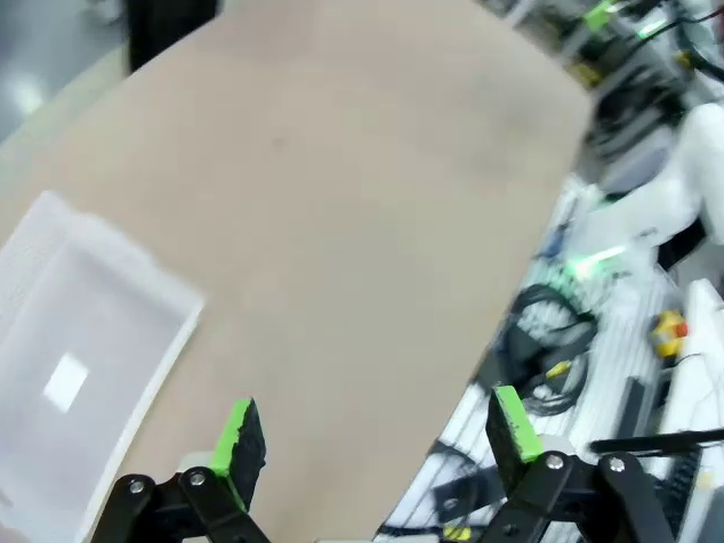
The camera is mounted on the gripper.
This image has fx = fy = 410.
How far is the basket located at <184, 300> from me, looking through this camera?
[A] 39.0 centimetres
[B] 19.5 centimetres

A

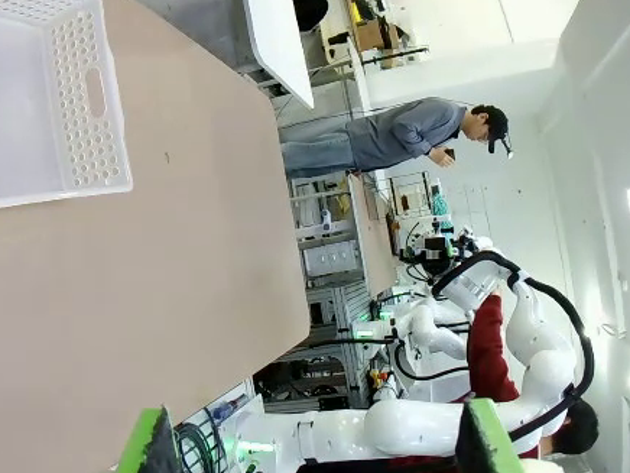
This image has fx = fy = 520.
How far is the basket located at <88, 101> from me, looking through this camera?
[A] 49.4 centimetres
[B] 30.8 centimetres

A

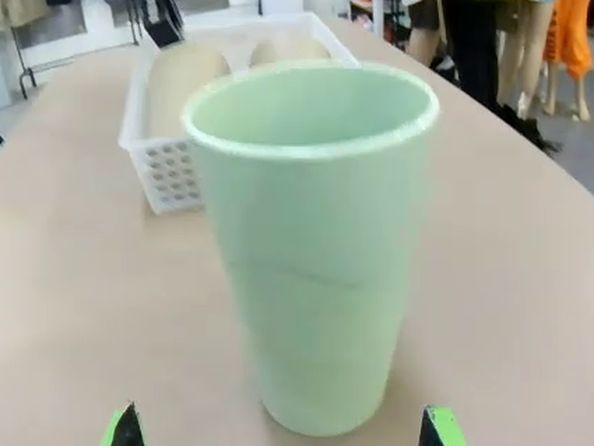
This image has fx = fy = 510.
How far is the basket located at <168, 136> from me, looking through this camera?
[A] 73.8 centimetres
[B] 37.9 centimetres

B

